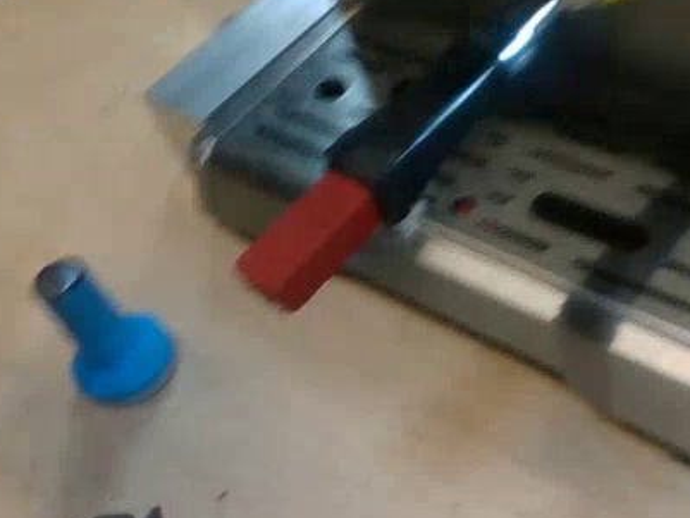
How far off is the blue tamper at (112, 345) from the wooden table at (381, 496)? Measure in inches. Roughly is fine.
6 inches
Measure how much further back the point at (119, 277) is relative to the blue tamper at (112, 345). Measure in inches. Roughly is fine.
3 inches
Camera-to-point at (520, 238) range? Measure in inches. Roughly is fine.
17 inches
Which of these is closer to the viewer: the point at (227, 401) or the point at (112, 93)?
the point at (227, 401)
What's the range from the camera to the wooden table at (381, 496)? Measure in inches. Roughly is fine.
17 inches
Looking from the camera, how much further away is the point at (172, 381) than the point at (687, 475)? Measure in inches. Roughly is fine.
4 inches
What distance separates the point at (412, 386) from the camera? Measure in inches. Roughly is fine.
19 inches
